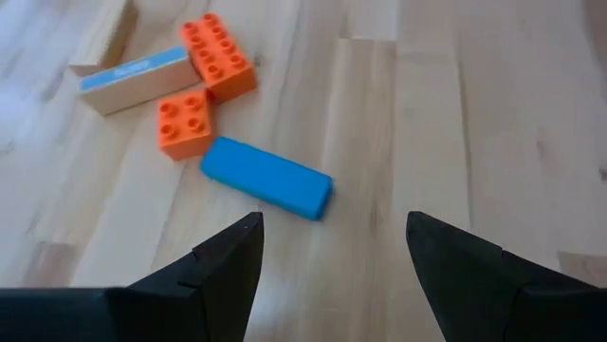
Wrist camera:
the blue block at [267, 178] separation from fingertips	0.073 m
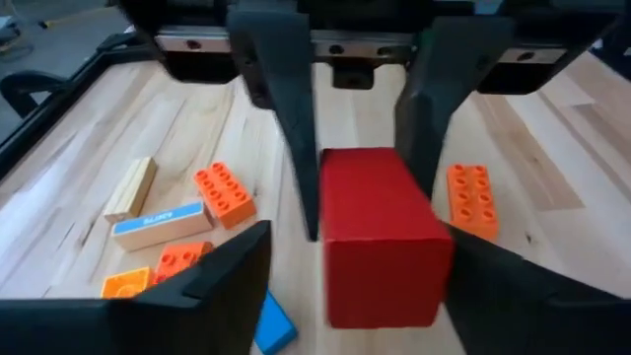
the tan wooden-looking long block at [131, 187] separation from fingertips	0.275 m
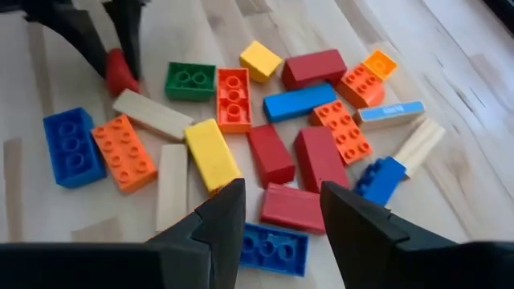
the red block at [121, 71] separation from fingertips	0.215 m
